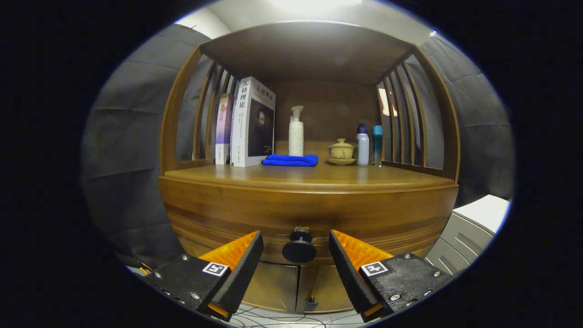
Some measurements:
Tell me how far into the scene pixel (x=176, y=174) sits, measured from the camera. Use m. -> It's 0.205 m away.
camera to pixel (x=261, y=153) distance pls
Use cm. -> Roughly 40.6 cm from the viewpoint.
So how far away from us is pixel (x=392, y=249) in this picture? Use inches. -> 6.3 in from the camera.
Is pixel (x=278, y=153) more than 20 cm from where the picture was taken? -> yes
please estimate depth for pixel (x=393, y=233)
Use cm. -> I'd estimate 16.2 cm.
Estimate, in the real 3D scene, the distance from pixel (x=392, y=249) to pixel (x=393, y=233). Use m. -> ~0.038 m
